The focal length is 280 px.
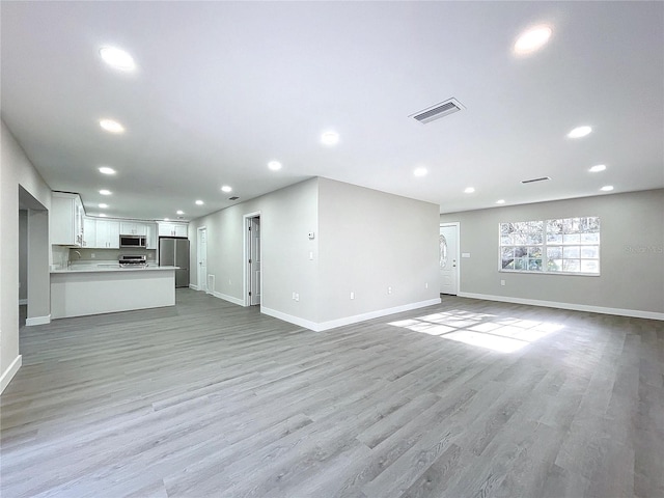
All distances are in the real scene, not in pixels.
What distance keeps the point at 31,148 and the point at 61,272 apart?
304 centimetres

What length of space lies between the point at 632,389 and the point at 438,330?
2.27 meters

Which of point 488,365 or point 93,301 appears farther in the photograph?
point 93,301

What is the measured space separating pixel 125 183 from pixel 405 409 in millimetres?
5689

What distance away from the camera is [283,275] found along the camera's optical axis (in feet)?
17.6

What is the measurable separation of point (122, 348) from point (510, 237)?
8.59 meters

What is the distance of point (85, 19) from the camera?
1521mm

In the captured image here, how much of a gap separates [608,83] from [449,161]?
1.83 m

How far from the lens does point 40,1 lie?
1414 millimetres

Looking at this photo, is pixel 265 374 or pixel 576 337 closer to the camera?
pixel 265 374

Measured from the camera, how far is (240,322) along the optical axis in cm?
527

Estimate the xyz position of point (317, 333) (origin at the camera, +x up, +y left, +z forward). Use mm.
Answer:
(-1339, 222, 4465)

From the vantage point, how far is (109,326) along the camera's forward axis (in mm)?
4930

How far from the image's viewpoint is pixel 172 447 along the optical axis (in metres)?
1.86

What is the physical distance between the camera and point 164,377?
2926mm

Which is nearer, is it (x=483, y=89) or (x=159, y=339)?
(x=483, y=89)

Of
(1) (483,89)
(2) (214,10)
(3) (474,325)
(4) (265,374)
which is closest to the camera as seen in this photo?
(2) (214,10)

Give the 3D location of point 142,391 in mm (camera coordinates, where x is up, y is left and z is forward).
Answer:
(-1322, 1755, 2613)

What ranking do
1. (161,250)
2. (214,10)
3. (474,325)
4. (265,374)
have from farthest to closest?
(161,250)
(474,325)
(265,374)
(214,10)

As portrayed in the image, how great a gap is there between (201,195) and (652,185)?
873 cm

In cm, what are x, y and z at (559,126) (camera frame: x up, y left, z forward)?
(122, -226, 280)

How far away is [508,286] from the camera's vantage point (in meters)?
7.39

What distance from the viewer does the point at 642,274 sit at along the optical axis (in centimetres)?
562
